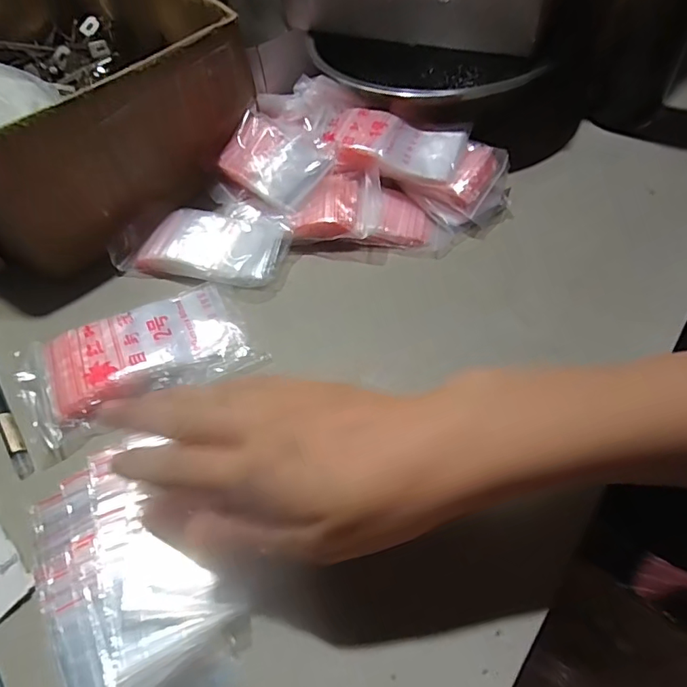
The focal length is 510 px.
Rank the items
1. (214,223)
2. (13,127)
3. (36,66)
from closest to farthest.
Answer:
(13,127), (214,223), (36,66)

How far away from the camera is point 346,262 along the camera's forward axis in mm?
405

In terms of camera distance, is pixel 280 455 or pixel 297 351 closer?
pixel 280 455

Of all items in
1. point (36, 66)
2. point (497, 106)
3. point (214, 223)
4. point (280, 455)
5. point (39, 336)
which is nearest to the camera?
point (280, 455)

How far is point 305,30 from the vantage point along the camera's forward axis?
0.52 meters

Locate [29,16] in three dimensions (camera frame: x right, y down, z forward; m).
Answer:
(-0.351, -0.365, 0.568)

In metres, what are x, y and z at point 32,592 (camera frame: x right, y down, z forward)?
(-0.162, 0.130, 0.266)

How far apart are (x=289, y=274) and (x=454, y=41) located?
265 millimetres

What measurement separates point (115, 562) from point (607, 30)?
1.837 feet

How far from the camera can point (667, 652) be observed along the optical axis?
30.5 cm

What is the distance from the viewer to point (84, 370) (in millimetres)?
332

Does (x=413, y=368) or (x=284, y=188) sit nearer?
(x=413, y=368)

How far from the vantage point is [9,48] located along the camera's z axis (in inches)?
21.68

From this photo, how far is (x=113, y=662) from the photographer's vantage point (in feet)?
0.78

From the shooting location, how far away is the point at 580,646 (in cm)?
34.1

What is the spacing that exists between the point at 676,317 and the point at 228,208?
352 mm

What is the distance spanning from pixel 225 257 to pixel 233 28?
0.653 ft

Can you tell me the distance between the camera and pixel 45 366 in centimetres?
34.5

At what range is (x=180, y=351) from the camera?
1.131ft

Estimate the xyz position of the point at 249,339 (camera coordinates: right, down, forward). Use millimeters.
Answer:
(-66, -3, 358)

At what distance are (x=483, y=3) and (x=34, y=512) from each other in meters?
0.51

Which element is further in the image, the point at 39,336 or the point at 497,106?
the point at 497,106

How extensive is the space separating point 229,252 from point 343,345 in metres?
0.12
